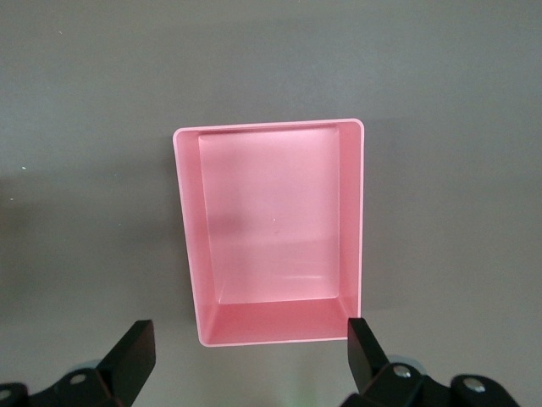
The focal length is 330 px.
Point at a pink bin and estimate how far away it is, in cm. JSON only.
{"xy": [272, 191], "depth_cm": 53.3}
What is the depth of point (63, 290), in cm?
57.6
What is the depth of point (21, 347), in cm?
60.8
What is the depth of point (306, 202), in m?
0.538
